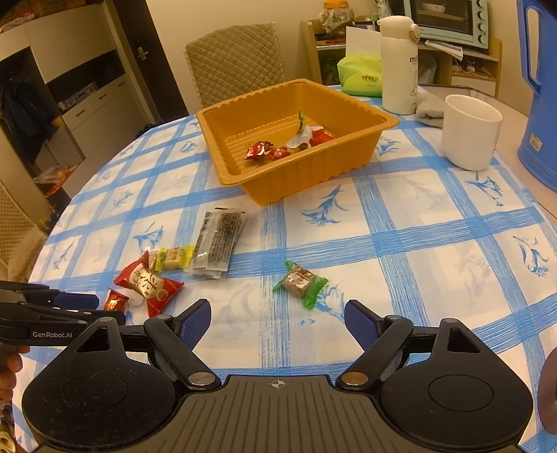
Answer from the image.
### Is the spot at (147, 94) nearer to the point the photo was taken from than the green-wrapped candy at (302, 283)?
No.

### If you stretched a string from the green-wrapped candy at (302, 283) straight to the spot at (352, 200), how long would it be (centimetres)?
12.5 centimetres.

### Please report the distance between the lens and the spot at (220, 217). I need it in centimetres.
28.1 centimetres.

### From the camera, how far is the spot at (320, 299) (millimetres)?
218 millimetres.

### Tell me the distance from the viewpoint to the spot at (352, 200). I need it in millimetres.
286 millimetres.

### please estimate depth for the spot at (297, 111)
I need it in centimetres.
46.3 centimetres.

